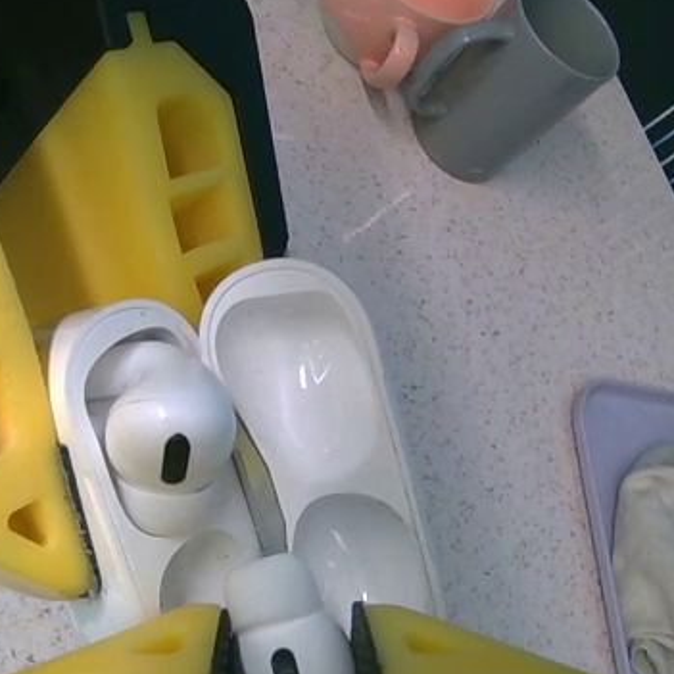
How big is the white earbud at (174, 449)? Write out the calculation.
True size ≈ 2.3 cm
Opposite edges: (143, 342), (197, 524)
Apparent size = √((197 − 143)² + (524 − 342)²) = 190 px
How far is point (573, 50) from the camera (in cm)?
47.9
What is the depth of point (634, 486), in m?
0.464
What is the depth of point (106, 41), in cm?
8.7
